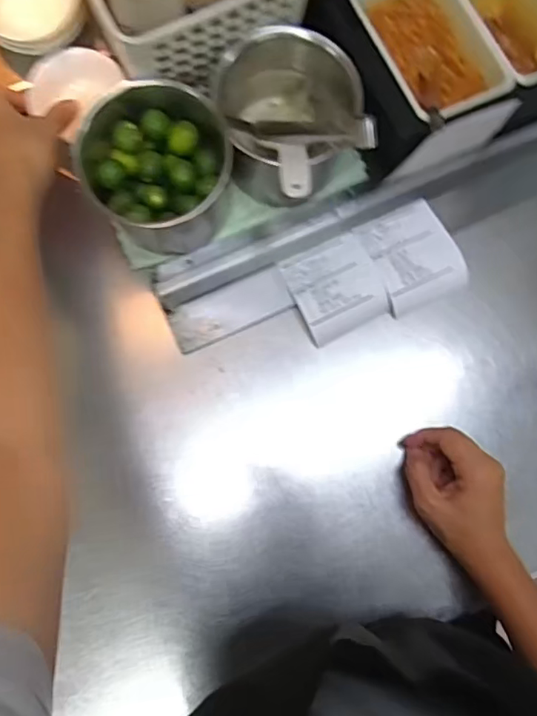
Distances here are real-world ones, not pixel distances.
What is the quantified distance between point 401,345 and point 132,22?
0.330 m

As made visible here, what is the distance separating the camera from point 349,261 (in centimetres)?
48.2

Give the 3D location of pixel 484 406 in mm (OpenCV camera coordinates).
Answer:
(201, 45, 480)

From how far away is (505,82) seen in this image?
1.453ft

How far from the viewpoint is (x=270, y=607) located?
448mm

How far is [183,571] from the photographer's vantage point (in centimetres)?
45.9

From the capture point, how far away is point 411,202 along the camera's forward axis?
50.5 centimetres

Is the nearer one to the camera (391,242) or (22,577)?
(22,577)

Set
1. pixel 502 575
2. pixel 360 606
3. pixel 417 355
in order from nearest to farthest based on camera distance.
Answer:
pixel 502 575
pixel 360 606
pixel 417 355

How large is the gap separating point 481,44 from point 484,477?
14.03 inches

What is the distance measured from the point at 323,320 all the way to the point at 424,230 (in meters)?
0.130

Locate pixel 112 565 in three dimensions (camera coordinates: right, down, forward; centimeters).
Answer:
(-13.6, 18.2, 45.3)

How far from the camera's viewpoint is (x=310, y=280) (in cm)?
48.6

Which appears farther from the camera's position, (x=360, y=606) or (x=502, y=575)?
(x=360, y=606)

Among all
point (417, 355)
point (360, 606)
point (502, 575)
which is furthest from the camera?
point (417, 355)

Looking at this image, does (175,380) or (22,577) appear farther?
(175,380)

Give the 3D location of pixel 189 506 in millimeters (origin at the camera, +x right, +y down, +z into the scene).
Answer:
(-72, 135, 472)

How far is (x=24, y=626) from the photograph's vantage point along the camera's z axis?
239 millimetres

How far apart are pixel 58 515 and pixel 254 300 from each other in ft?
0.887

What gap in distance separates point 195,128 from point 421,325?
0.264 m

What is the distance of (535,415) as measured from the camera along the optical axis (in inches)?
18.73

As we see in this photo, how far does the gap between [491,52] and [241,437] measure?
0.386 m

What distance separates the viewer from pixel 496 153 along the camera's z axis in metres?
0.540
